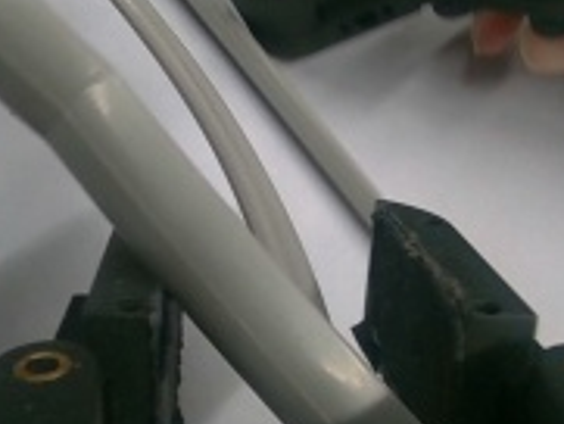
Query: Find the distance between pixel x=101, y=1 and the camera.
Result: About 16.2 cm
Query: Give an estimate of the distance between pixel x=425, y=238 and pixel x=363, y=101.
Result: About 9.5 cm
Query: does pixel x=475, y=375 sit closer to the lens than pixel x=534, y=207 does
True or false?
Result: True
